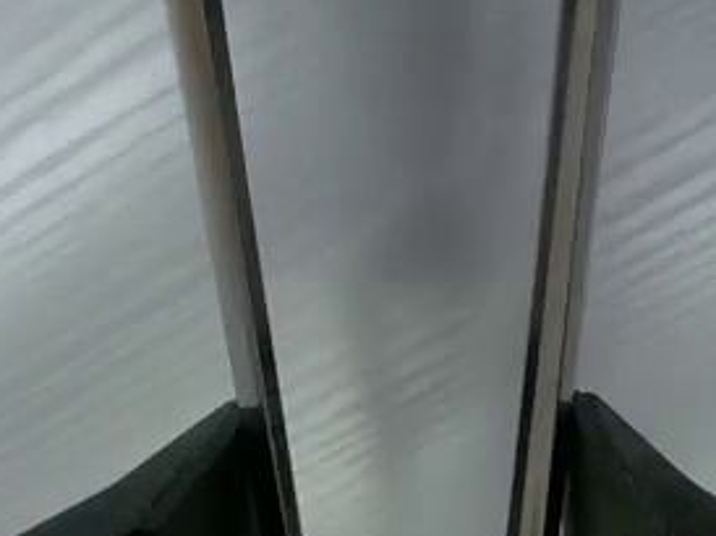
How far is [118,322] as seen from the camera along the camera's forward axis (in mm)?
192

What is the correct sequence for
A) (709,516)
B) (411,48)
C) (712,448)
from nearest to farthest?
(709,516)
(411,48)
(712,448)

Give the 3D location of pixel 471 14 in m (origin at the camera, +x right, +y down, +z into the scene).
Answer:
(0.019, -0.042, 0.171)

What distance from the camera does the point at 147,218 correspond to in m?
0.185

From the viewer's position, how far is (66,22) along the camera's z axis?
175 mm

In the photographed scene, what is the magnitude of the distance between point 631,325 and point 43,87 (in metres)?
0.111

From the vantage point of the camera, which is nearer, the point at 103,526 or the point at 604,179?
the point at 103,526

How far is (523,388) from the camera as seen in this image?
0.191 meters

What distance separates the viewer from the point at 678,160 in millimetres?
176

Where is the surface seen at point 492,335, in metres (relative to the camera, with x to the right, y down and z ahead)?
(0.025, 0.012, 0.188)

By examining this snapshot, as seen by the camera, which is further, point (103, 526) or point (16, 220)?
point (16, 220)

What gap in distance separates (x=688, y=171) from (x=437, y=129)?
4.4cm

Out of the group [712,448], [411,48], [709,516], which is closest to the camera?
[709,516]

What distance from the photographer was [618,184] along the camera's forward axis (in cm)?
17.8

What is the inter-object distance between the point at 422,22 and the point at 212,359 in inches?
2.83

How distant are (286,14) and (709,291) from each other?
89 millimetres

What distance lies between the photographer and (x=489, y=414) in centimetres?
19.3

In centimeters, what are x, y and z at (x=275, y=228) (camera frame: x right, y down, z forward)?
(-1.4, -0.7, 18.4)

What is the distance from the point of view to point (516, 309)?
0.611 feet

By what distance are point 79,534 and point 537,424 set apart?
0.370 feet

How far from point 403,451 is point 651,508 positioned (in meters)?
0.102

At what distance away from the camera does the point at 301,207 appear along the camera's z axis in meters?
0.183

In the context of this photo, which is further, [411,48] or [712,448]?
[712,448]
